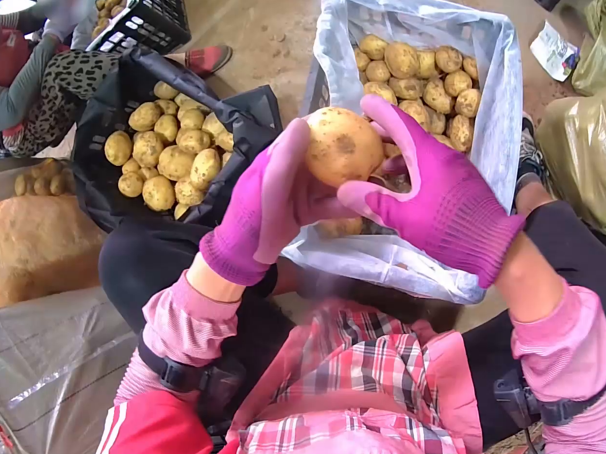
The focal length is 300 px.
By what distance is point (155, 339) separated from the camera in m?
0.258

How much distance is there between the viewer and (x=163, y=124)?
684 mm

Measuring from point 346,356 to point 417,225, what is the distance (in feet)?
0.935

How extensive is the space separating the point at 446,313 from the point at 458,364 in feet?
1.216

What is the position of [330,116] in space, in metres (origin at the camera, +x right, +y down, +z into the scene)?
(0.020, -0.084, 0.214)

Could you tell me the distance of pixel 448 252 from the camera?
17.8 cm

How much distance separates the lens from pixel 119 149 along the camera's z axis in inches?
26.98

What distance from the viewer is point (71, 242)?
529mm

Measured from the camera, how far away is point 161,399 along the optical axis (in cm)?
23.8

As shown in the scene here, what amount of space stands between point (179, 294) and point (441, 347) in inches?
13.79

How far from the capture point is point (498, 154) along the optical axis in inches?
14.57

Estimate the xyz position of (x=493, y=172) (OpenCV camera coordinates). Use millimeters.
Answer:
(287, -90, 383)

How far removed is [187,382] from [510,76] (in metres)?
0.604

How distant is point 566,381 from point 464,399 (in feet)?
0.566

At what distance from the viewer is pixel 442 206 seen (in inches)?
6.89

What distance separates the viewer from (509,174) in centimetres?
35.3

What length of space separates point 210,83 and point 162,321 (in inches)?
30.98

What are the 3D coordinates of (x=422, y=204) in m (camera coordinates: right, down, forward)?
(0.078, -0.016, 0.185)
